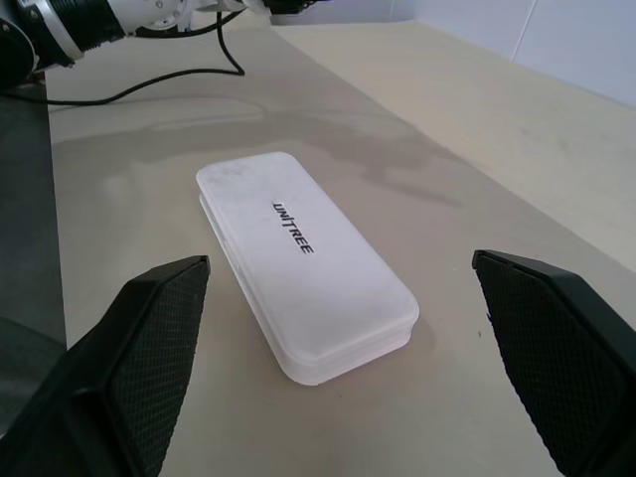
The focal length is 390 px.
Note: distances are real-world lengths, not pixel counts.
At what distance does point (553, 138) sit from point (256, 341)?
440 millimetres

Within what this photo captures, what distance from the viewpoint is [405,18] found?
86.8 cm

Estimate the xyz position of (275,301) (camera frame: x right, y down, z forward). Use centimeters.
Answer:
(-2.0, 3.5, 21.7)

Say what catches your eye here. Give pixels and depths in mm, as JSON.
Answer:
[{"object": "pencil case", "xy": [307, 264], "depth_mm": 240}]

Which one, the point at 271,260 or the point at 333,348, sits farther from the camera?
the point at 271,260

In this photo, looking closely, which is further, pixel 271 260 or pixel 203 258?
pixel 271 260

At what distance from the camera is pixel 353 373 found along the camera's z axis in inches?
8.23

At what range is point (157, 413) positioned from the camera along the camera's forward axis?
6.9cm

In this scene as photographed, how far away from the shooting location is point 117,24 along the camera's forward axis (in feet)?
0.98

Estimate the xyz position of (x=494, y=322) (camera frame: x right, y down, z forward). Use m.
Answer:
(0.043, 0.020, 0.092)

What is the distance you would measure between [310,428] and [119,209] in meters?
0.21

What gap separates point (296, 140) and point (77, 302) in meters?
0.25

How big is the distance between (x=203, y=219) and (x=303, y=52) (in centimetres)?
44.3

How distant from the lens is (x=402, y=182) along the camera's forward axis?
35.8cm

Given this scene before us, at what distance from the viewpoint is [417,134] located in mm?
439

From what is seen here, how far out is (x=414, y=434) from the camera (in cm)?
18.3

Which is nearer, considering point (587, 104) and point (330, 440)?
point (330, 440)

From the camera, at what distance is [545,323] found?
0.07m
